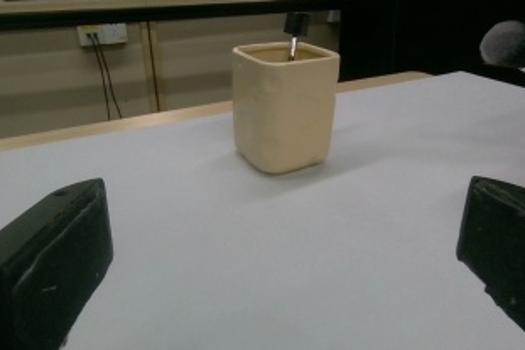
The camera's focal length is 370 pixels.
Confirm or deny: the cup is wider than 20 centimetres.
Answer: No
